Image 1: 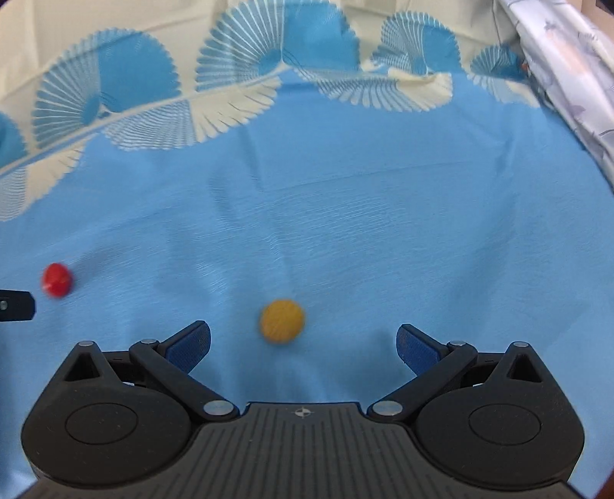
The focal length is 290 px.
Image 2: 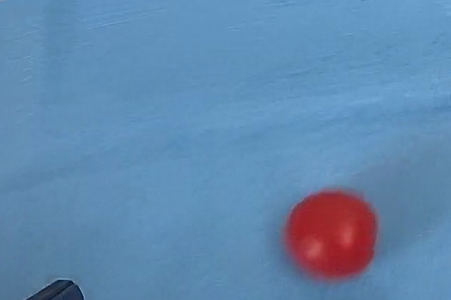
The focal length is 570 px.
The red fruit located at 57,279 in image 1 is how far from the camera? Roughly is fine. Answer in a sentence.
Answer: Measured from the camera, the red fruit located at 57,279 in image 1 is 172 millimeters away.
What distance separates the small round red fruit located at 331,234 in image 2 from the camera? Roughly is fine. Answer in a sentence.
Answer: The small round red fruit located at 331,234 in image 2 is at a depth of 180 millimeters.
